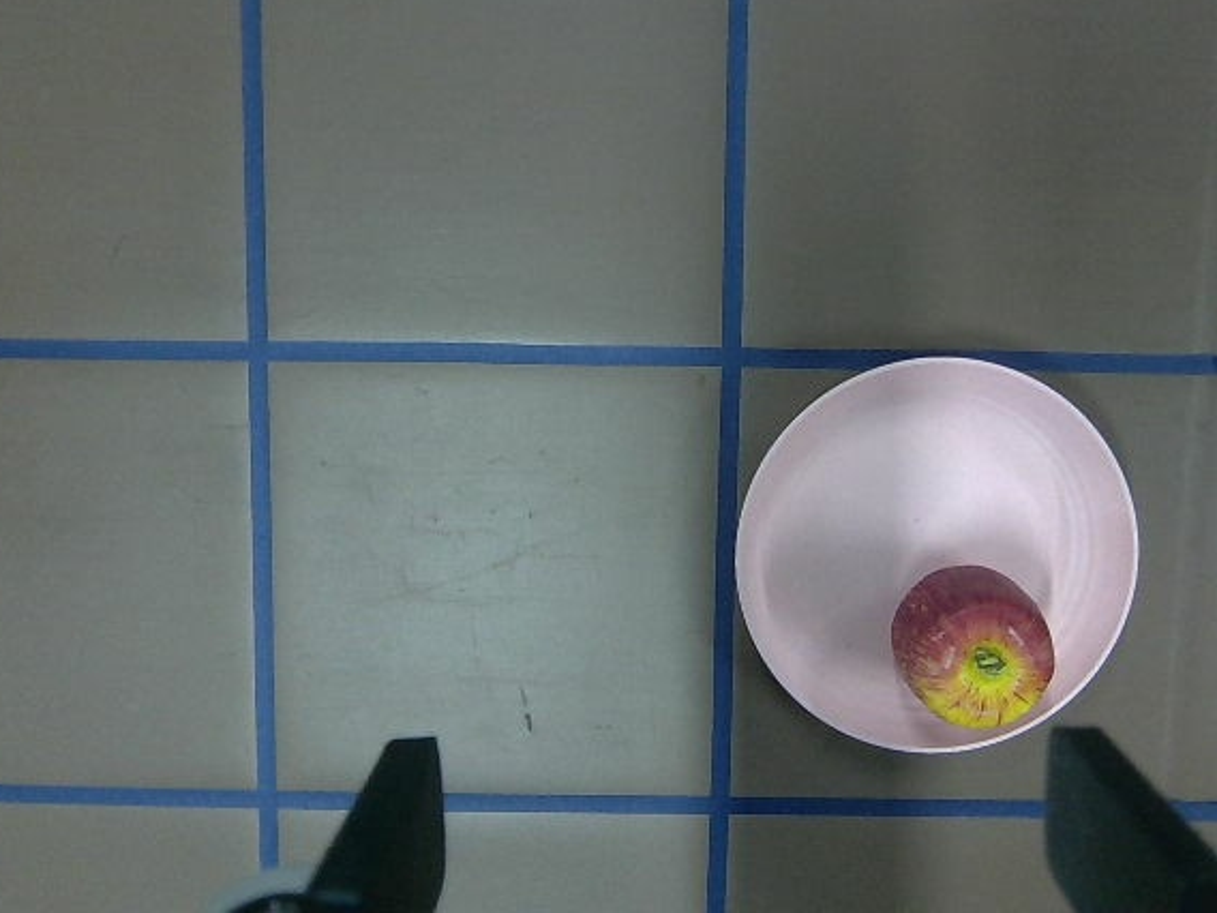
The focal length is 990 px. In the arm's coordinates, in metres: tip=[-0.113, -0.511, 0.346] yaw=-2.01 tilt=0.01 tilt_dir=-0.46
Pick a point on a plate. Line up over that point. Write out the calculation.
Plate: pixel (941, 461)
Where the gripper would land: (683, 449)
Error right in the picture: about 0.132 m
Error up in the picture: about -0.006 m
Picture right, in the arm's axes = (cos(yaw), sin(yaw)) = (cos(-2.01), sin(-2.01)) = (-0.425, -0.905)
Picture up, in the arm's axes = (-sin(yaw), cos(yaw)) = (0.905, -0.425)
Move = error right * picture right + error up * picture up = 0.132 * (-0.425, -0.905) + (-0.006) * (0.905, -0.425) = (-0.062, -0.117) m
Target = tip + move = (-0.113, -0.511) + (-0.062, -0.117) = (-0.175, -0.628) m
Distance to move = sqrt((-0.062)^2 + (-0.117)^2) = 0.132 m
Lined up before the move (within 0.02 m)? 0.132 >= 0.02, so no
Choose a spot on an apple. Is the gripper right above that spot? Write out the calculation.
Apple: pixel (969, 635)
Where the gripper would land: (683, 449)
Error right in the picture: about 0.127 m
Error up in the picture: about -0.075 m
Picture right, in the arm's axes = (cos(yaw), sin(yaw)) = (cos(-2.01), sin(-2.01)) = (-0.425, -0.905)
Picture up, in the arm's axes = (-sin(yaw), cos(yaw)) = (0.905, -0.425)
Move = error right * picture right + error up * picture up = 0.127 * (-0.425, -0.905) + (-0.075) * (0.905, -0.425) = (-0.122, -0.083) m
Target = tip + move = (-0.113, -0.511) + (-0.122, -0.083) = (-0.235, -0.594) m
Distance to move = sqrt((-0.122)^2 + (-0.083)^2) = 0.148 m
Lined up (within 0.02 m)? 0.148 >= 0.02, so no
